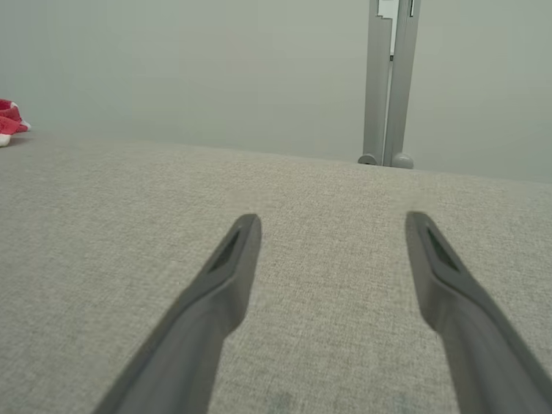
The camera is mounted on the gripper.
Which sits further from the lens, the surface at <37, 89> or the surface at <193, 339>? surface at <37, 89>
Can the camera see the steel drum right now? No
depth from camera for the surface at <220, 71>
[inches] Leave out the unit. 24.1
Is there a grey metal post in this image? Yes
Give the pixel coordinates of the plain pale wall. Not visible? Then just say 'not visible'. <181, 27>
